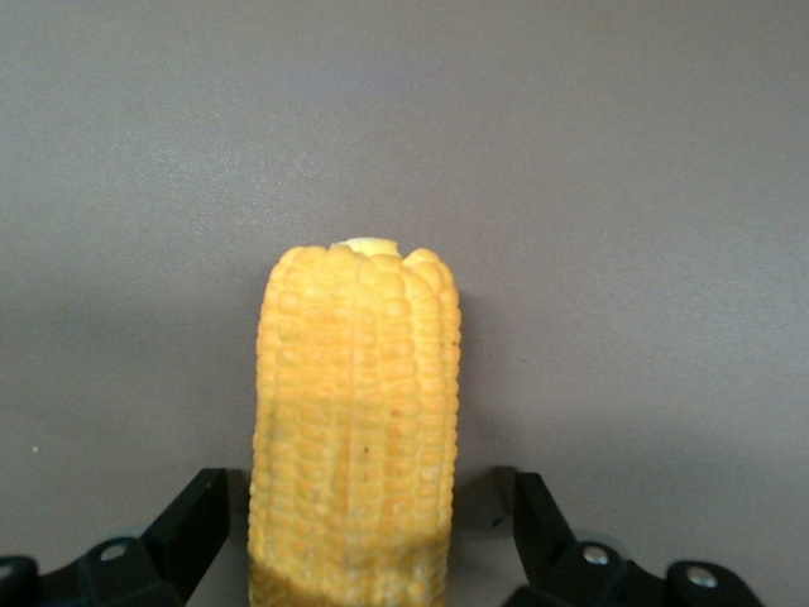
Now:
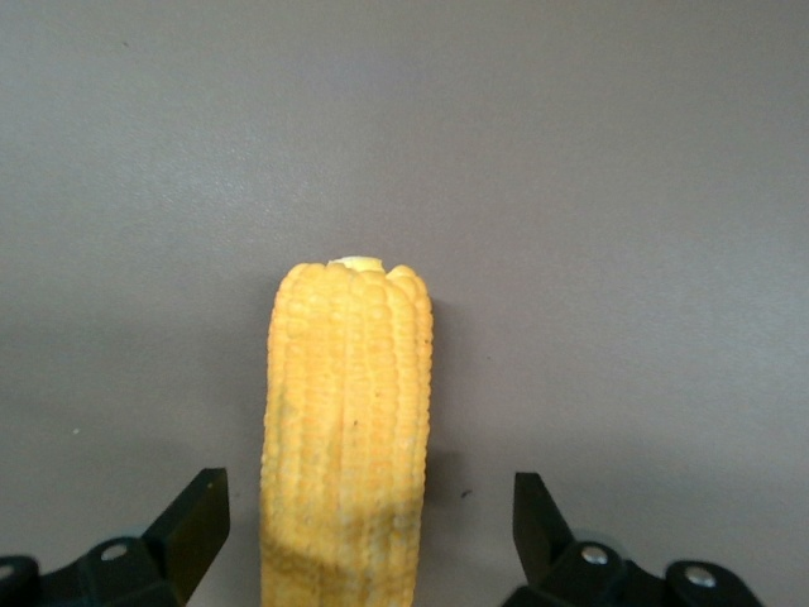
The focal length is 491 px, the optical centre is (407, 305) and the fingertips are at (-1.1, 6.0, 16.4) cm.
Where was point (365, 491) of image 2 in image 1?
[379, 535]
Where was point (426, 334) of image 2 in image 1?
[453, 334]
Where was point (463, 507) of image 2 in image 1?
[495, 535]
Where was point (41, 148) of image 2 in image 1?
out of view
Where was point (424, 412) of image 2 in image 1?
[451, 432]
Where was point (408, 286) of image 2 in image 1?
[431, 274]
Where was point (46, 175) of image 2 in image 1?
out of view
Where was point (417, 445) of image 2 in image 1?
[443, 474]
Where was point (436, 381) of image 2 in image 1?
[464, 391]
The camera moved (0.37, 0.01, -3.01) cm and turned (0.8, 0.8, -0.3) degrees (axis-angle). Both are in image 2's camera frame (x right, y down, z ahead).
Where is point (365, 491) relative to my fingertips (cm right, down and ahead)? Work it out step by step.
Same point in image 1: (379, 535)
Lens distortion: small
With the camera's turn undone = (379, 535) rotated by (-0.8, -0.8, 0.3) degrees = (371, 543)
Parallax in y = 543 − 491 = 52 px
Pixels from centre = 543 − 305 = 238 px
Depth = (focal length × move down − pixels from centre × move ahead) ÷ parallax = (491 × 0.01 − 238 × (-3.01)) ÷ 52 = (4.91 − (-716.38)) ÷ 52 = 721.29 ÷ 52 = 13.9 cm
Right of the camera = (x − centre x) × depth ÷ focal length = (365 − 407) × 13.9 ÷ 491 = -1.2 cm
Down from the camera = (y − centre y) × depth ÷ focal length = (491 − 305) × 13.9 ÷ 491 = 5.3 cm
From the fingertips = (right, down, depth) − fingertips = (-1.2, 5.3, 13.9) − (-1.1, 6.0, 16.4) = (-0.1, -0.7, -2.5) cm
If I closed now, would that point be between the fingertips? yes
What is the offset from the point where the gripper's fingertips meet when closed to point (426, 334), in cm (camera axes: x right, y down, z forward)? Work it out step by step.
Same point in image 1: (453, 334)
Lens distortion: small
With the camera's turn undone = (453, 334) rotated by (-0.8, -0.8, 0.3) degrees = (446, 341)
Parallax in x = 446 − 426 = 20 px
Pixels from centre = 446 − 407 = 39 px
Depth = (focal length × move right − pixels from centre × move ahead) ÷ parallax = (491 × 0.37 − 39 × (-3.01)) ÷ 20 = (181.67 − (-117.39)) ÷ 20 = 299.06 ÷ 20 = 15.0 cm
Right of the camera = (x − centre x) × depth ÷ focal length = (426 − 407) × 15.0 ÷ 491 = 0.6 cm
Down from the camera = (y − centre y) × depth ÷ focal length = (334 − 305) × 15.0 ÷ 491 = 0.9 cm
From the fingertips = (right, down, depth) − fingertips = (0.6, 0.9, 15.0) − (-1.1, 6.0, 16.4) = (1.7, -5.1, -1.4) cm
If I closed now, would that point be between the fingertips? no
